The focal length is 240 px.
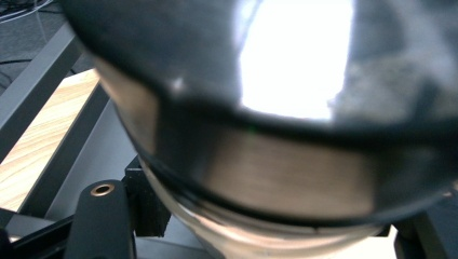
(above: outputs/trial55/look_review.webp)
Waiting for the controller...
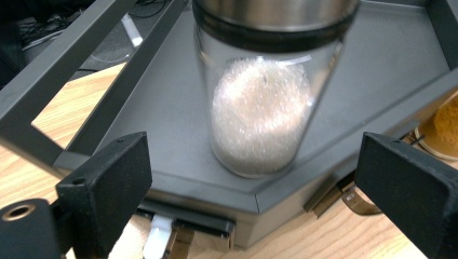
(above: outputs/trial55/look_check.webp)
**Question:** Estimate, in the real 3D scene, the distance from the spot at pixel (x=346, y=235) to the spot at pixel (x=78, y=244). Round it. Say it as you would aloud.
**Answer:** Twenty-three centimetres

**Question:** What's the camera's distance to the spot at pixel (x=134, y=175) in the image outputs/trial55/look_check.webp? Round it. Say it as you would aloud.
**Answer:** Eight centimetres

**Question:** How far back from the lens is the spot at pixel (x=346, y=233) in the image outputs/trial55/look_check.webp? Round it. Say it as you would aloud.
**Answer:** Twenty-two centimetres

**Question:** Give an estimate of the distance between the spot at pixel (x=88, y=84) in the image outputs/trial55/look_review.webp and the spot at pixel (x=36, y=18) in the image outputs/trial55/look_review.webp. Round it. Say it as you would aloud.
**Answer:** One hundred fifty centimetres

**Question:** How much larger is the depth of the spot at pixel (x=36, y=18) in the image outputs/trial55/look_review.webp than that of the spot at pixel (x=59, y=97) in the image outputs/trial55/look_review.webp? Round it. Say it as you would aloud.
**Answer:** One hundred four centimetres

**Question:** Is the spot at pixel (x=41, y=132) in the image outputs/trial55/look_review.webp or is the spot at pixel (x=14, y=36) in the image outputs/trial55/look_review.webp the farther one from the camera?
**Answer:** The spot at pixel (x=14, y=36) in the image outputs/trial55/look_review.webp

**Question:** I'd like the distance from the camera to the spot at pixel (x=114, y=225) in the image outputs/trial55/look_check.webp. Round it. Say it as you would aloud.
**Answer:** Seven centimetres

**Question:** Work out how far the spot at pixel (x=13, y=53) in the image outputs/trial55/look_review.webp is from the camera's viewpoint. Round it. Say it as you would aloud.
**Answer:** One hundred twenty centimetres

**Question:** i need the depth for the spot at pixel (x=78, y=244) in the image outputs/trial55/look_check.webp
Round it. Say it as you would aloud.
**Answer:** Six centimetres

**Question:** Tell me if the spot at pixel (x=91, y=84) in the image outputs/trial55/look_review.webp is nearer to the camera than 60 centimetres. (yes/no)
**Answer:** Yes

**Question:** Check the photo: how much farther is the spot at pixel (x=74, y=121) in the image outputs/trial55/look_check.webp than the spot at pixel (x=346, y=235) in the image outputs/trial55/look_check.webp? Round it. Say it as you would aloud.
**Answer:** Nine centimetres

